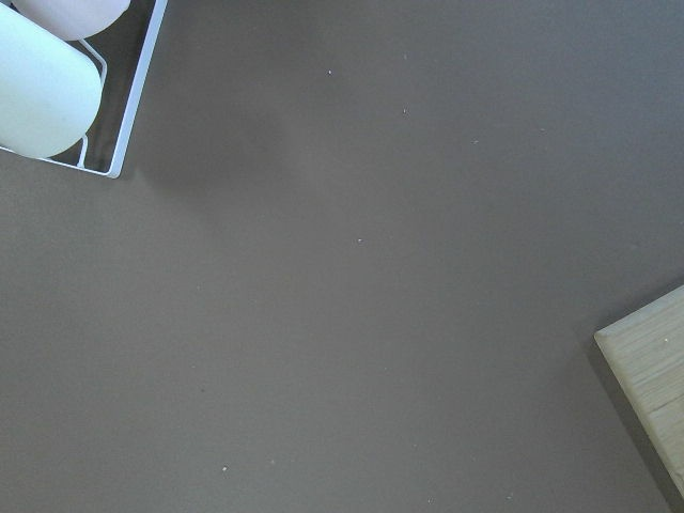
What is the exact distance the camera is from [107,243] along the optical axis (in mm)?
380

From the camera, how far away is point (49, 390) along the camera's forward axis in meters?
0.38

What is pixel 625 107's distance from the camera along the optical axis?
370 millimetres

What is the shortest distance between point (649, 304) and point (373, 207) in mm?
211

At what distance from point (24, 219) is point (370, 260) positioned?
269 millimetres

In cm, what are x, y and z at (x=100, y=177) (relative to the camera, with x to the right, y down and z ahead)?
(-18.6, -6.3, 38.3)

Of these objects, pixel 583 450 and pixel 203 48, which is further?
pixel 203 48

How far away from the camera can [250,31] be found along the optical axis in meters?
0.38

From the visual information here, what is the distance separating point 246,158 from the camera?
379mm

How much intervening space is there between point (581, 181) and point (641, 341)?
122mm

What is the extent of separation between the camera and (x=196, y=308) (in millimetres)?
375

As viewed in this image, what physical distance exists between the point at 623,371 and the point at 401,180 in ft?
0.68

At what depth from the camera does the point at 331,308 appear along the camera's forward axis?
37.2cm

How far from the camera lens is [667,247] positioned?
364 mm

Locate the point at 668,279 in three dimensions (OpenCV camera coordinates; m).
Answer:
(0.239, 0.015, 0.363)

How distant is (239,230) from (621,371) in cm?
29.3

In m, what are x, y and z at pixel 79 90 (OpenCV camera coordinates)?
(-0.157, -0.101, 0.296)

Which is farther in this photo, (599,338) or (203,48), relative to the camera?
(203,48)

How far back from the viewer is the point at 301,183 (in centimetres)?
37.7

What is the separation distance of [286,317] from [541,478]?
219 millimetres
